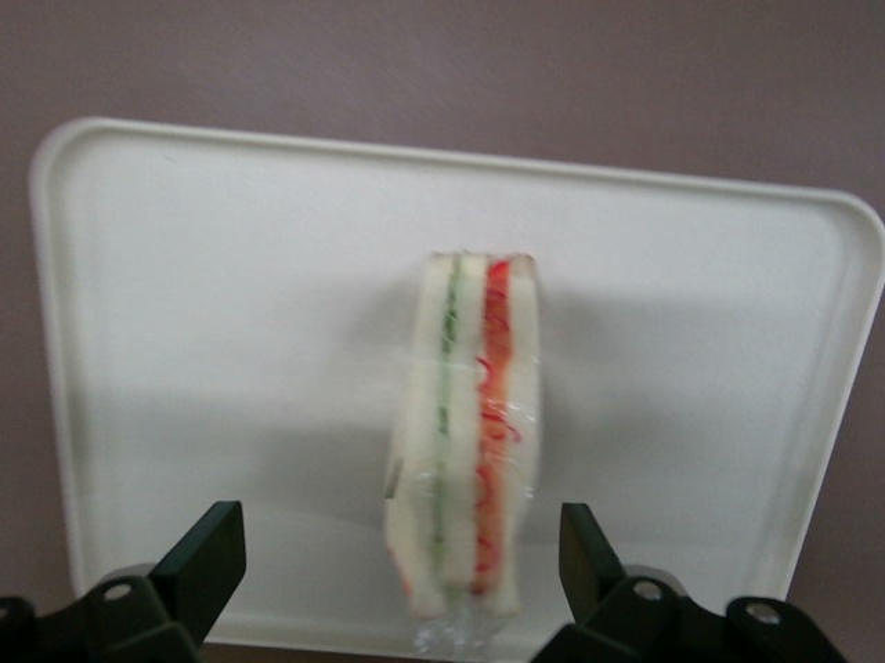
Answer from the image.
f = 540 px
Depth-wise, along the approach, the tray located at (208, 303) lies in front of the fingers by 0.10 metres.
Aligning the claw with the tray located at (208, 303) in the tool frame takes 0.10 metres left and 0.05 metres up.
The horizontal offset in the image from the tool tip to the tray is 0.10 metres left.
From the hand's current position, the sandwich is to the right.
